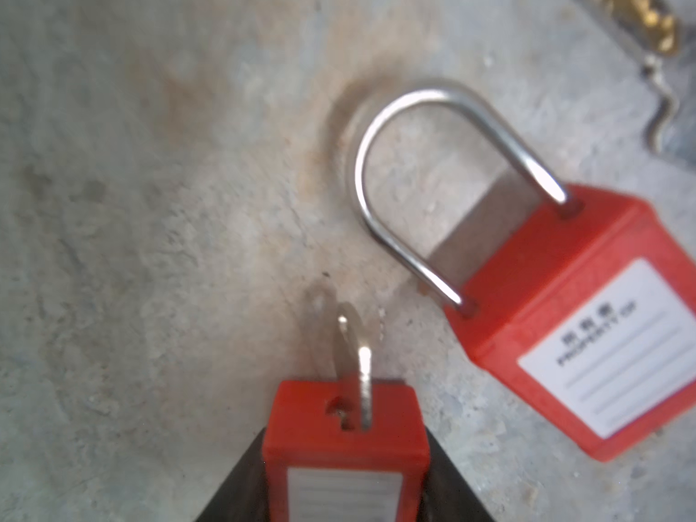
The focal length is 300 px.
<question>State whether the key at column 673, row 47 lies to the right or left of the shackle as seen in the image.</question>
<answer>Right</answer>
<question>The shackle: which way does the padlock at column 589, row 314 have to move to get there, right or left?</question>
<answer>Left</answer>
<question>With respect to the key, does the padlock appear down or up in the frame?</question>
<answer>Down</answer>
